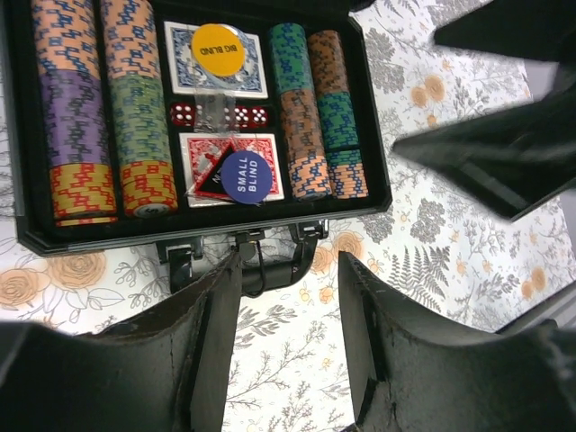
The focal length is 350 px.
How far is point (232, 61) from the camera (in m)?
0.317
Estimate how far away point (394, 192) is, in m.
0.445
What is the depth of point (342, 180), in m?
0.356
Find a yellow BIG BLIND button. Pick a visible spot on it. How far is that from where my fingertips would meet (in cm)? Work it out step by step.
Where the fingertips would meet: pixel (288, 263), depth ≈ 14.9 cm
Yellow BIG BLIND button: pixel (217, 49), depth ≈ 31.1 cm
Forward = object depth - fingertip depth = 31.1 - 14.9 = 16.2 cm
Right of the fingertips ≈ -6.5 cm
Down from the fingertips ≈ -16.9 cm
Straight-line distance = √(forward² + right² + down²) = √(16.2² + (-6.5)² + (-16.9)²) = 24.3 cm
